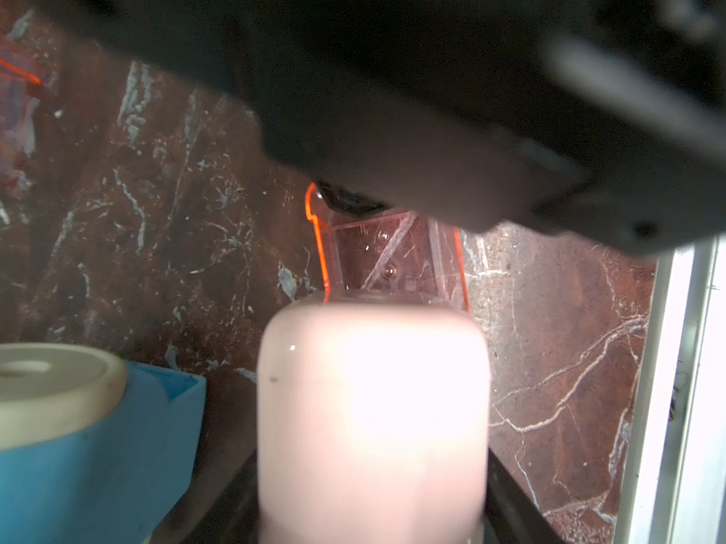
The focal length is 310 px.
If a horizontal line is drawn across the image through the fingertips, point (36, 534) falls below it.
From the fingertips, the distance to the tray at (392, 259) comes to 7.4 centimeters.
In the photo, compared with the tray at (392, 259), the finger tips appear lower.
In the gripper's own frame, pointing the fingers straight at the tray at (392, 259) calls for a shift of 1.0 centimeters right and 2.7 centimeters up.
